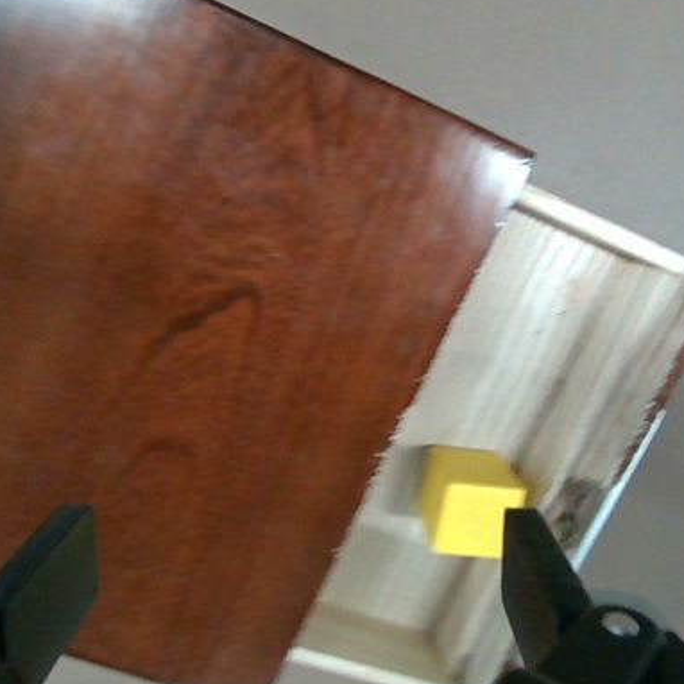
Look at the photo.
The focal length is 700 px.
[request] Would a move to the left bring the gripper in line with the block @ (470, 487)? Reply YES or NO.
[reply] NO
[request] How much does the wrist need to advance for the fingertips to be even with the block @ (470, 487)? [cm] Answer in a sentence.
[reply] Moving straight along its axis, the tool tip reaches the level of the block @ (470, 487) after 24.4 cm.
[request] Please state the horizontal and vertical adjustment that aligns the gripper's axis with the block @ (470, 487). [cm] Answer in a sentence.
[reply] To line the gripper up with the block @ (470, 487) in its own frame, it should move 8.6 cm right and 8.3 cm down.
